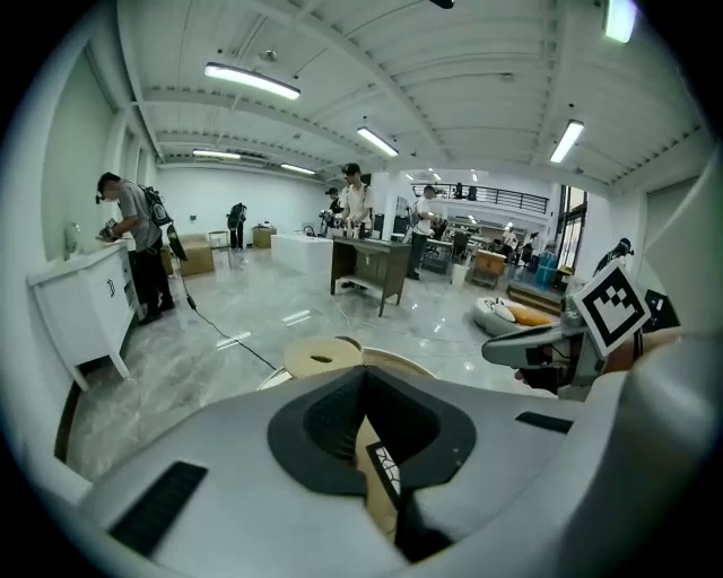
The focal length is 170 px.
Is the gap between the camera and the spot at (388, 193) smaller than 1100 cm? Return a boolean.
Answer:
True
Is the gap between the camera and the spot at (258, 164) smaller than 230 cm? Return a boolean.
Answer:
False
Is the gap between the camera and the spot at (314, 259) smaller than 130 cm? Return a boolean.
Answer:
False
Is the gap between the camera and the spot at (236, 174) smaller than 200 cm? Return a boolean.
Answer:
False
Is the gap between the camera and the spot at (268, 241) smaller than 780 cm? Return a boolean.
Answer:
True
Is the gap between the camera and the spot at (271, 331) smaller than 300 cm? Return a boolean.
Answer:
True
